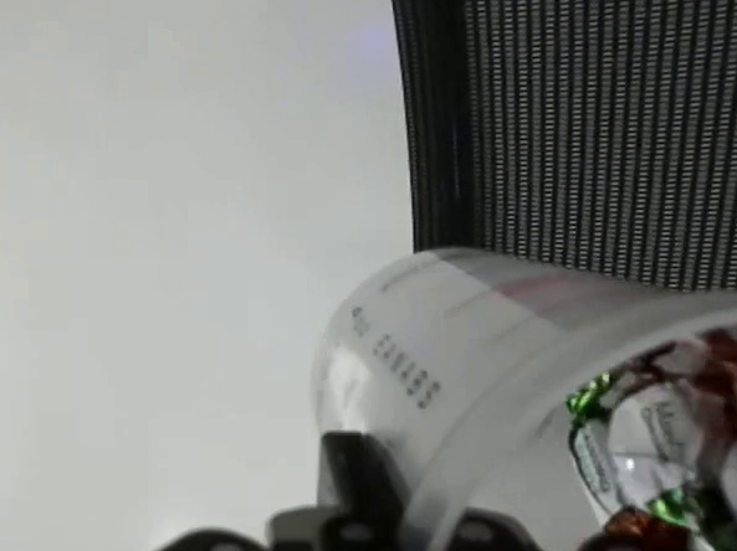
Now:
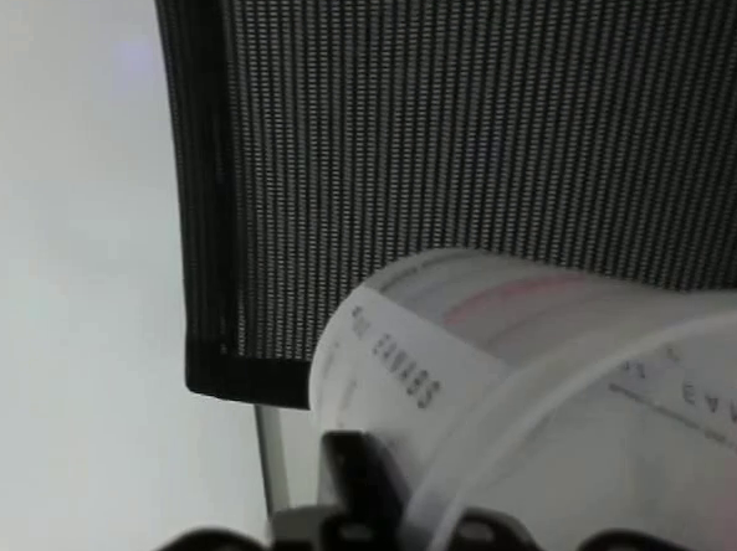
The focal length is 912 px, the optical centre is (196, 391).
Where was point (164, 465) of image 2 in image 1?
hidden
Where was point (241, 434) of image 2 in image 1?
hidden
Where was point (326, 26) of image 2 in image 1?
[584, 42]
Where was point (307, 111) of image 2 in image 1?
[558, 131]
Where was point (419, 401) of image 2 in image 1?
moved
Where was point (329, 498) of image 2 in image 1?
on the gripper
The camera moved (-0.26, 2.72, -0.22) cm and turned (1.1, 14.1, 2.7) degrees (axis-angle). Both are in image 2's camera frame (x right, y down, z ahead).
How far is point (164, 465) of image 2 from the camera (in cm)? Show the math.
Match in image 1: hidden, so can't triangulate
Depth by eye: about 97.8 cm
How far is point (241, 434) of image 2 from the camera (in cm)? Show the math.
Match in image 1: hidden, so can't triangulate
Depth by eye: about 97.4 cm
